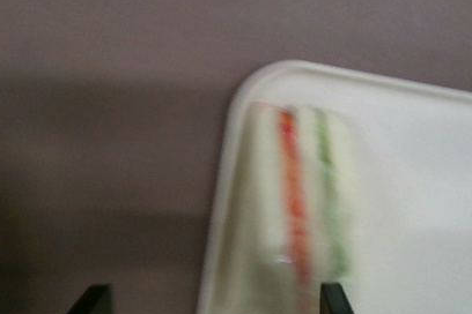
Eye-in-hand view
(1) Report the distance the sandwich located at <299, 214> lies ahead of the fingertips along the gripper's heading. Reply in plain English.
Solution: Along the tool axis, the sandwich located at <299, 214> sits beyond the tool tip by 0.06 m.
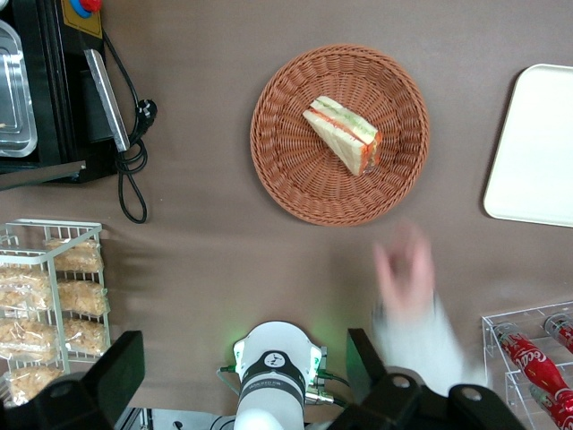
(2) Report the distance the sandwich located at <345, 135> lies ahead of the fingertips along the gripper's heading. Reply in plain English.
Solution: Along the tool axis, the sandwich located at <345, 135> sits beyond the tool tip by 0.38 m.
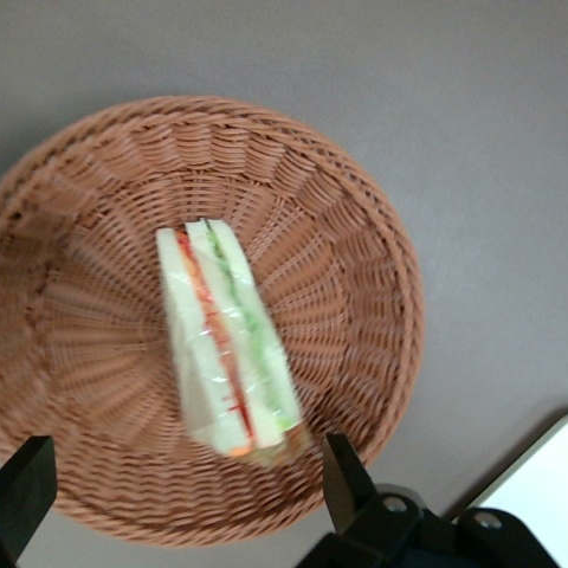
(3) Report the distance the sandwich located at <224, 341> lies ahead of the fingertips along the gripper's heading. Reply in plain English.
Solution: Along the tool axis, the sandwich located at <224, 341> sits beyond the tool tip by 0.09 m.
